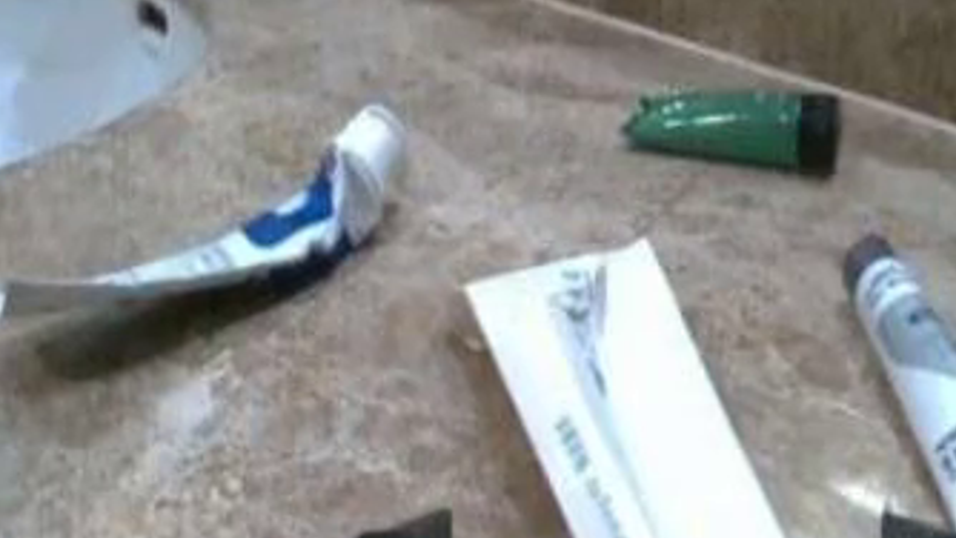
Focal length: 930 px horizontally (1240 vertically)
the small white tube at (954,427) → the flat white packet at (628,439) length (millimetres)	99
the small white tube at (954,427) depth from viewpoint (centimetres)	28.1
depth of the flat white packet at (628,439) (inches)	10.8
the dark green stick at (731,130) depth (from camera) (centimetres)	43.1
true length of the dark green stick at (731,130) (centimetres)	9.9
